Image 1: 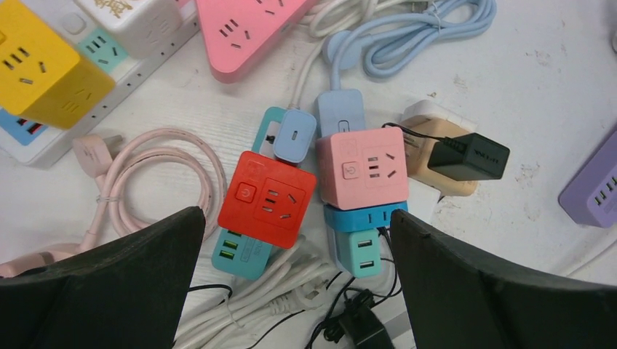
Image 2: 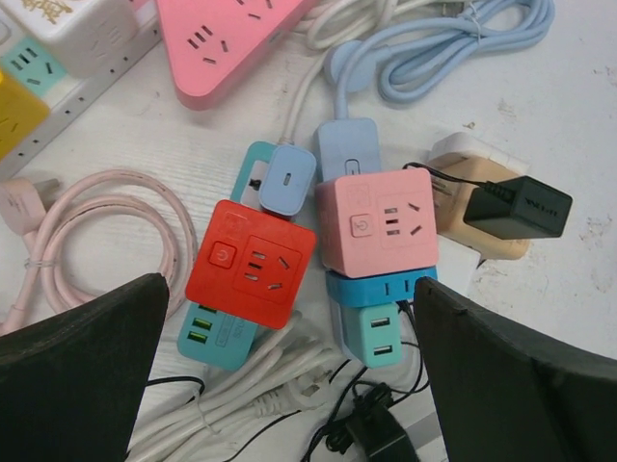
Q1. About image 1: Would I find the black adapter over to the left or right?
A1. right

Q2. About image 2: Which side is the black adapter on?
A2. right

